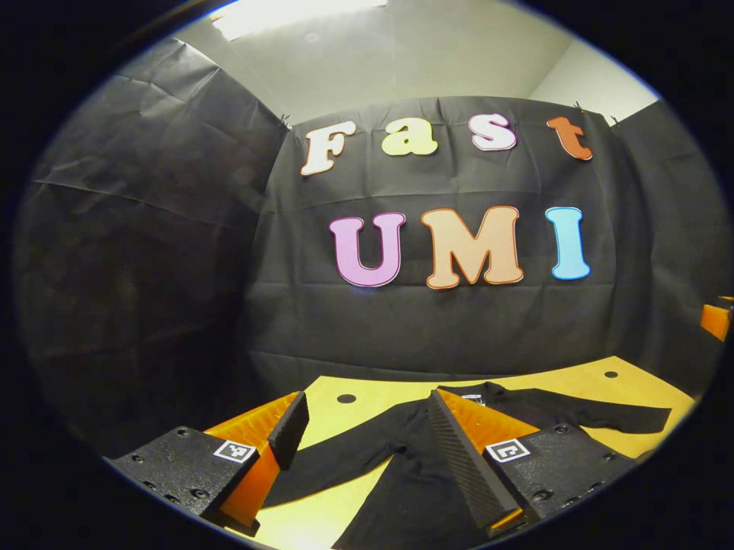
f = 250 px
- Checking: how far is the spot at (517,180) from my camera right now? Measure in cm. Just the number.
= 71.1
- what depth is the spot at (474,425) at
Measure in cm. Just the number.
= 8.4
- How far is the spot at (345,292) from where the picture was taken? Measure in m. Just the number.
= 0.918
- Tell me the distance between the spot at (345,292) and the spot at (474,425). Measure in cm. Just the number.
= 84.4
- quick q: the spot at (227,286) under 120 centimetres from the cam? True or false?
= True
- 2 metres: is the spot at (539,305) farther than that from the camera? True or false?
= False
